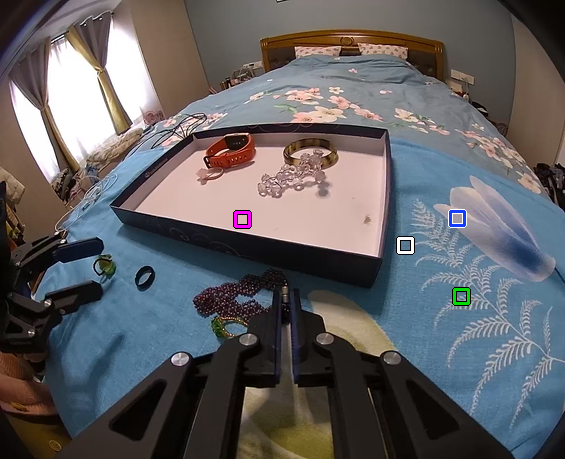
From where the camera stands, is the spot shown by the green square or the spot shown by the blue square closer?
The spot shown by the green square
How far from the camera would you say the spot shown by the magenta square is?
0.186 meters
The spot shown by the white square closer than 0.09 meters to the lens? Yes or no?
No
